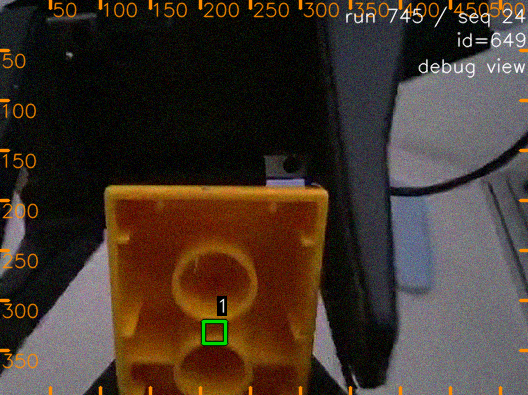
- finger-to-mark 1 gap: 0.029 m
